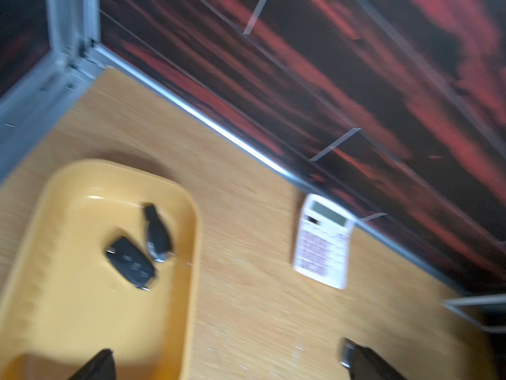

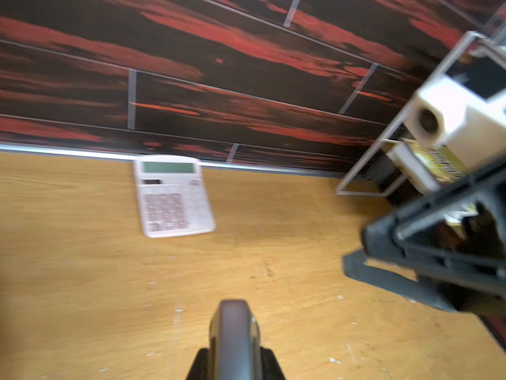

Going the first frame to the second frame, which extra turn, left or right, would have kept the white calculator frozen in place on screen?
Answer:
Left
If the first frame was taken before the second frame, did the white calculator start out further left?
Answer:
No
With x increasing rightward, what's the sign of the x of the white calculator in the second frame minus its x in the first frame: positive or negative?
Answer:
Negative
